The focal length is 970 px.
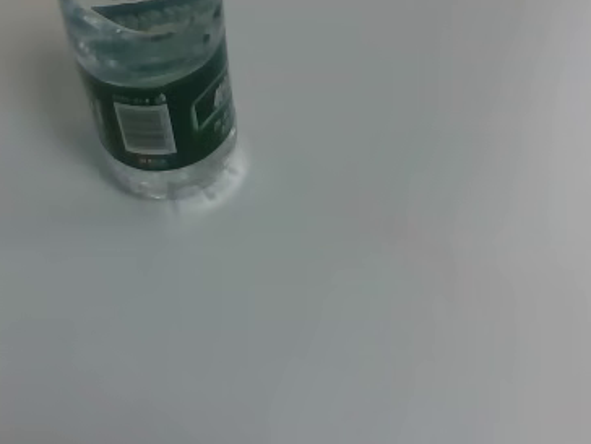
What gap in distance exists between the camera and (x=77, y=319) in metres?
0.400

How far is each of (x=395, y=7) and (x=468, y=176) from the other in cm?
11.0

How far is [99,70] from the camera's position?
36.3 cm

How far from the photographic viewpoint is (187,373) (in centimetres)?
38.6

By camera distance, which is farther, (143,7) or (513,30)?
(513,30)

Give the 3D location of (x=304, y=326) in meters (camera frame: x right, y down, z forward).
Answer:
(0.004, 0.042, 0.397)

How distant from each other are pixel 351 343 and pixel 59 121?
0.581 ft

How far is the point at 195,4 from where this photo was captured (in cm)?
34.5

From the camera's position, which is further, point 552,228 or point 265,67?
point 265,67

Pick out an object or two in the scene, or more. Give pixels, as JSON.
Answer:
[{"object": "water bottle", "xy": [145, 44]}]

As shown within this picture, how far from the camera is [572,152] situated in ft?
1.455

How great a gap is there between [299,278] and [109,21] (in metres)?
0.134

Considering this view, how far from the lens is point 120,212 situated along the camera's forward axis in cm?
42.9

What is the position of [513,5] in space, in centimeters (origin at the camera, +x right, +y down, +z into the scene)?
(10.9, -10.8, 49.4)

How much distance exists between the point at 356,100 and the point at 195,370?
0.508 ft

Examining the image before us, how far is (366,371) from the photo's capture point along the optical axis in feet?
1.266

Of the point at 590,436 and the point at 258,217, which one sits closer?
the point at 590,436

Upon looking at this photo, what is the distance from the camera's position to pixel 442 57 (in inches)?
18.74
